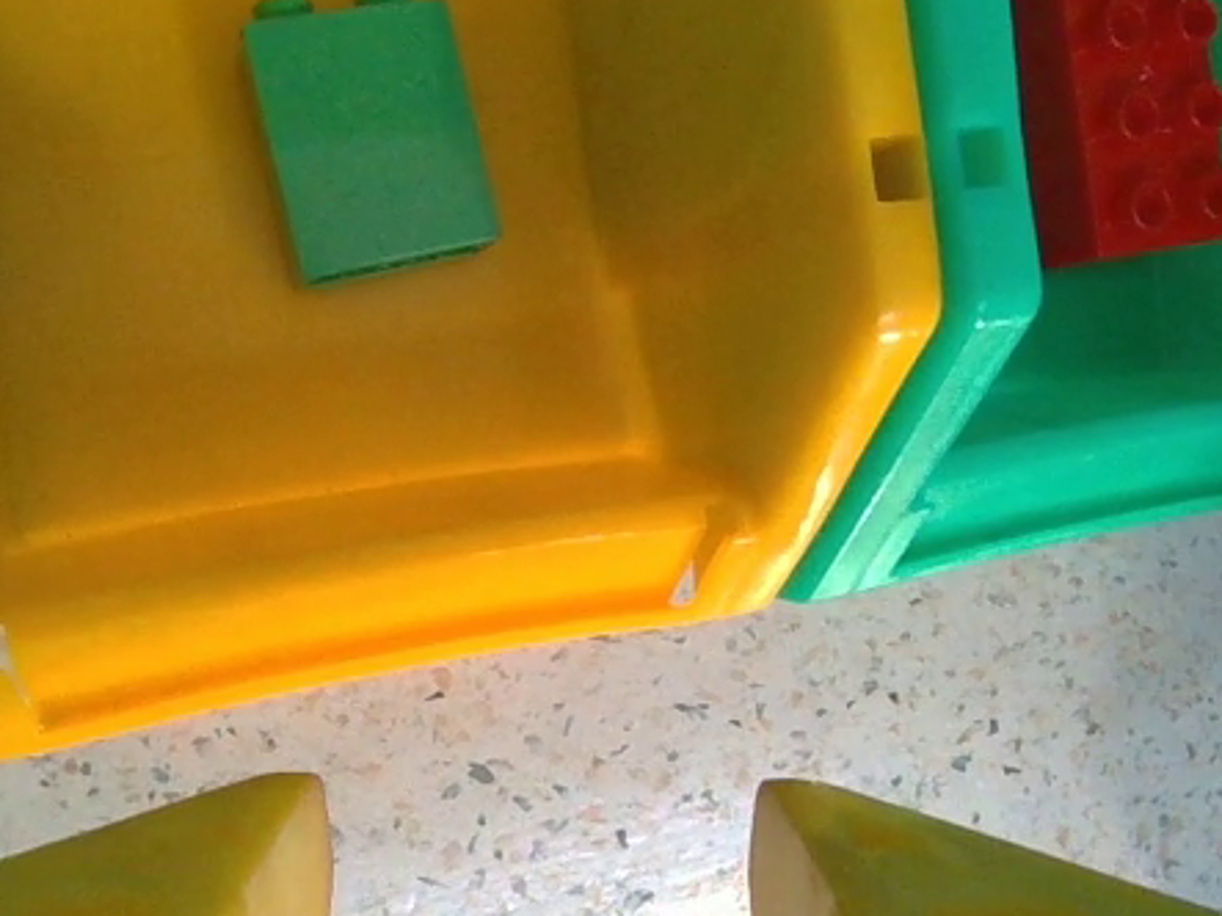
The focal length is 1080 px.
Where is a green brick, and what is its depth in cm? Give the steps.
Pixel: (371, 139)
Edges: (342, 9), (403, 267)
Span in pixels = sqrt((403 - 342)**2 + (267 - 9)**2) = 265 px
True span ~ 3.9 cm
Distance = focal length * true span / span in pixels = 1080 * 3.9 / 265 = 15.9 cm
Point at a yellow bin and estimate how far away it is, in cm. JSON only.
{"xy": [304, 583], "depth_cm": 13.4}
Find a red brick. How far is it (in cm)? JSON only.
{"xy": [1121, 78], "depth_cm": 19.2}
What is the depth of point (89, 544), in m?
0.153
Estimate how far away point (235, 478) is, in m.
0.170
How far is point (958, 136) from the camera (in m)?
0.117
